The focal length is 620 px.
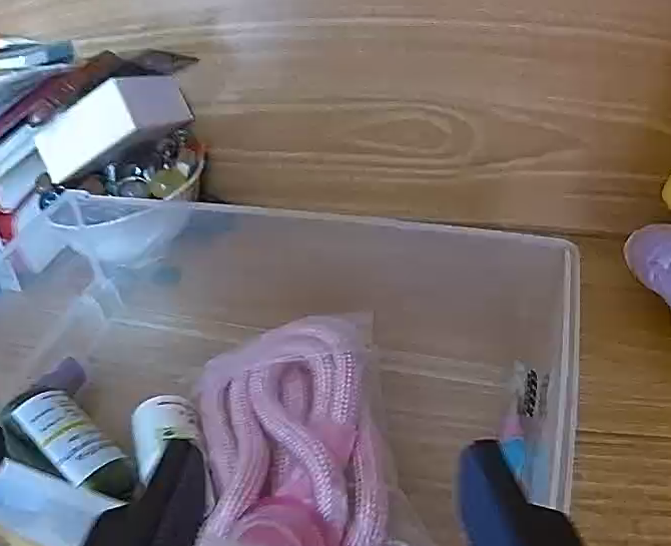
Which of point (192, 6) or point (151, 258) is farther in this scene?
point (192, 6)

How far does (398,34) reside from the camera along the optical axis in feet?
1.083

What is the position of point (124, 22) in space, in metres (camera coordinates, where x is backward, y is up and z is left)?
(-0.365, 0.164, 0.136)

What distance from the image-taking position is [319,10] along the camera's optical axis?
0.333m

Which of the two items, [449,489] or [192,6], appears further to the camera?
[192,6]

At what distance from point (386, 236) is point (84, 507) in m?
0.162

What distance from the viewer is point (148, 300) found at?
34.2 cm

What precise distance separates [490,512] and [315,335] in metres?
0.169

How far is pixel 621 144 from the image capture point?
1.084 ft

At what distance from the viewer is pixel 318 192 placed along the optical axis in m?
0.402

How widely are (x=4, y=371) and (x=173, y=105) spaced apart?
0.629 feet

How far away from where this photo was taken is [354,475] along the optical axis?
0.681ft

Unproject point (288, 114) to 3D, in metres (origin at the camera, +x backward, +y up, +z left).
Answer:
(-0.377, 0.099, 0.029)

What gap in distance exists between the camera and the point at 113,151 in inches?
13.40

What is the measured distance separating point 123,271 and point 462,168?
0.209 m

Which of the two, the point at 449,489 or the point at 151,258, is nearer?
the point at 449,489

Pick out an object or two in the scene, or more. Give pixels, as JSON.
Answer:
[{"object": "clear plastic bin", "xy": [561, 342]}, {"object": "pink rope", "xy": [285, 422]}]

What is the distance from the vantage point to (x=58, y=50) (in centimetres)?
36.9
